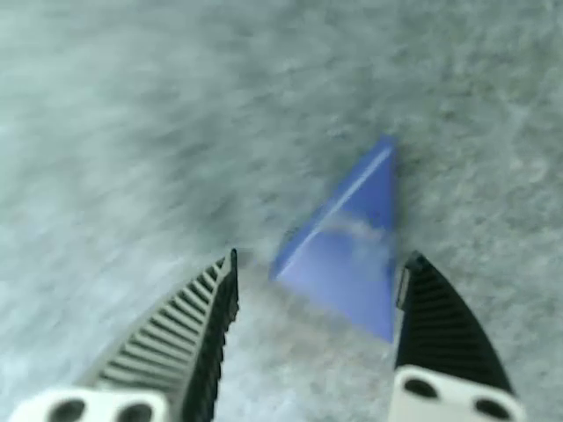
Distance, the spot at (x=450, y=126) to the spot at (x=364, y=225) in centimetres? 3.6 cm
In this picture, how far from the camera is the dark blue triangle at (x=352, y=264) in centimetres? 12.4 cm
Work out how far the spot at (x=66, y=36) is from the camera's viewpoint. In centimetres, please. 9.7 cm
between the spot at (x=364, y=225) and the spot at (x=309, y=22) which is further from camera The spot at (x=364, y=225)
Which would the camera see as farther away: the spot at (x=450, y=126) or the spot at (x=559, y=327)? The spot at (x=559, y=327)
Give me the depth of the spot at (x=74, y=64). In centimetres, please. 9.9 cm
